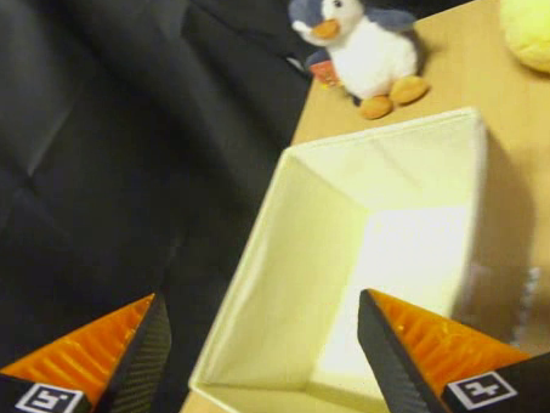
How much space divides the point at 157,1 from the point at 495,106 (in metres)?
0.782

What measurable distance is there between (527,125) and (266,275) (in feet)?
1.114

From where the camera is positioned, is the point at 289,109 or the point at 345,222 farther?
the point at 289,109

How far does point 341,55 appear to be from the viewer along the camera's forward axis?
1.647 ft

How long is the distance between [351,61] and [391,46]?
61mm

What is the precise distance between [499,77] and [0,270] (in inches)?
36.94

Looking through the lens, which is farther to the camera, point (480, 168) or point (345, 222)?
point (345, 222)

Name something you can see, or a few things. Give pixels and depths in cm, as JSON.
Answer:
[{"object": "cream fabric storage box", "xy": [307, 289], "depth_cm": 41.4}, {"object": "penguin plush", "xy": [364, 46], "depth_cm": 47.9}]

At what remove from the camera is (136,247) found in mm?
843

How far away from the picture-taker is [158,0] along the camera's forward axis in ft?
2.590

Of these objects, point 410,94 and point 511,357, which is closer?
point 511,357

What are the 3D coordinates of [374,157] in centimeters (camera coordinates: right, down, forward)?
(9.3, -5.1, 36.2)

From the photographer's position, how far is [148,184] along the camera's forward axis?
856 mm

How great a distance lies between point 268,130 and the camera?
3.212ft

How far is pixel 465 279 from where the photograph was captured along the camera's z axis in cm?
21.5

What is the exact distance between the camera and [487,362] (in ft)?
0.316

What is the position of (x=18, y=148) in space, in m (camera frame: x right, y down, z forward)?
(-0.517, -0.111, 0.680)

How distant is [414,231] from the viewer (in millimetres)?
425
